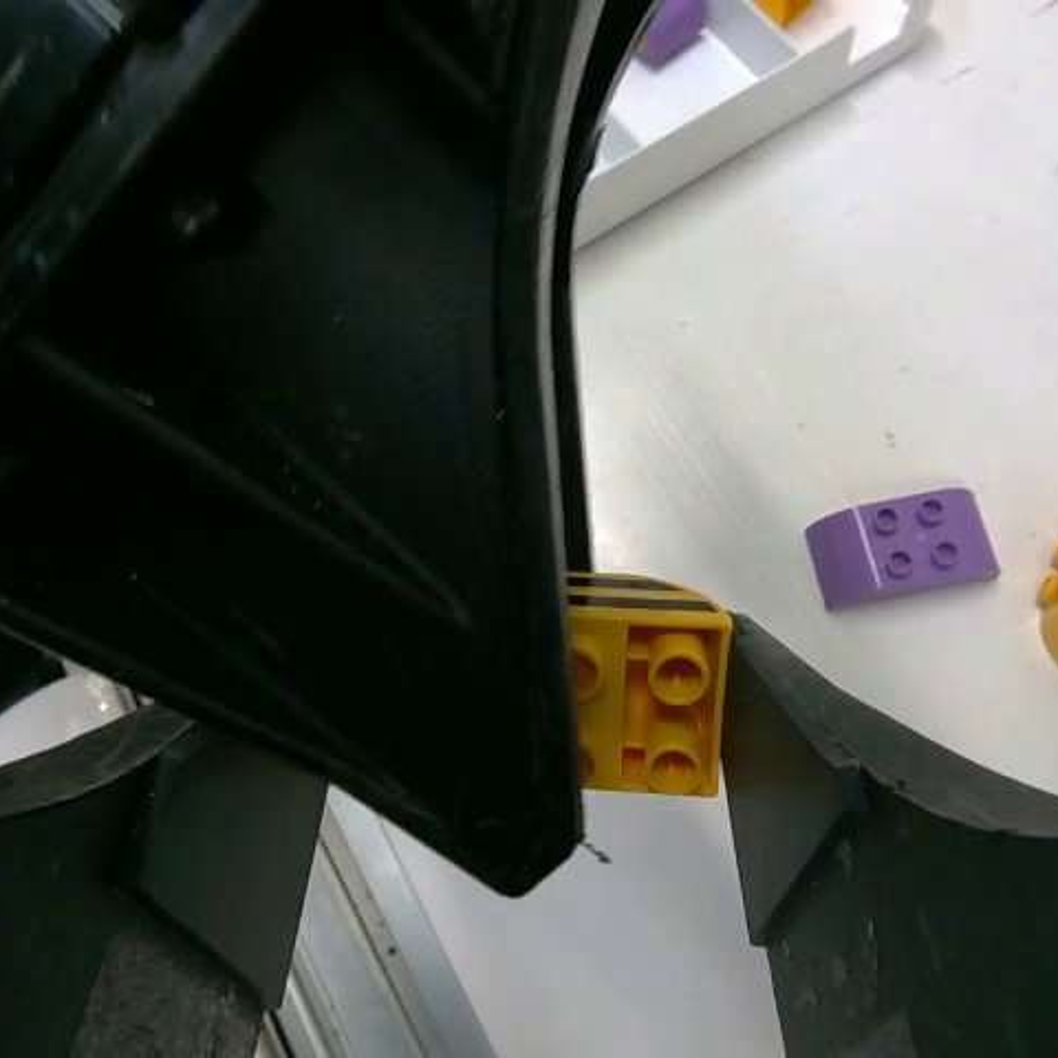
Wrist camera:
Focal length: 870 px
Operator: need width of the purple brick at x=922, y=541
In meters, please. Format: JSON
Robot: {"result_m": 0.032}
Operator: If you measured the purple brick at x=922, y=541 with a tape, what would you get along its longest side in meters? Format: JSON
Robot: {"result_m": 0.059}
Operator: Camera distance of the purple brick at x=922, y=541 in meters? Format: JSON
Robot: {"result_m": 0.301}
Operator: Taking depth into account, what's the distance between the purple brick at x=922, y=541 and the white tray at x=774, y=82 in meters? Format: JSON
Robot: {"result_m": 0.199}
